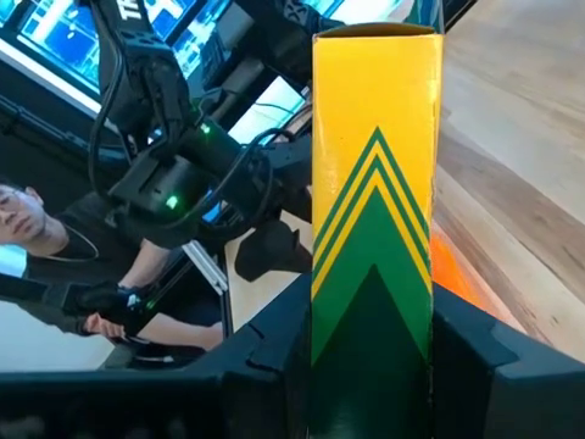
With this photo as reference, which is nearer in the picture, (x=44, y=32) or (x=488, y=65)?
(x=488, y=65)

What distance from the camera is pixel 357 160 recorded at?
0.075 metres

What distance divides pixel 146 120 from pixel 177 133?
0.036 meters

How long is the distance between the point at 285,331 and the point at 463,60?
55.1 cm

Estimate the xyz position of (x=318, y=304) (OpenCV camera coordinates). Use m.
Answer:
(0.005, 0.017, 0.078)

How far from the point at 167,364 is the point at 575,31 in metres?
1.466

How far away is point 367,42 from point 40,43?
11.243ft

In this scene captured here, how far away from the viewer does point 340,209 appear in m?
0.077

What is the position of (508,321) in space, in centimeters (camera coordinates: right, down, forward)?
(17.5, 8.2, 30.4)

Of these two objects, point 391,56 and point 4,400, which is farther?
point 391,56

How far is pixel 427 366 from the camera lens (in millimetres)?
78

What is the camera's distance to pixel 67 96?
2675 millimetres

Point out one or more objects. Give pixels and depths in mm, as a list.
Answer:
- person (15, 220): 1162 mm

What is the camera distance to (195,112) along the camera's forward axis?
1.137 ft

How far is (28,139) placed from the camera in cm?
56.5

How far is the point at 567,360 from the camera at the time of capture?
0.190ft

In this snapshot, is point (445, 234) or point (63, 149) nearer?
point (445, 234)

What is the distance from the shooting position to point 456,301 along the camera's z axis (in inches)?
3.21
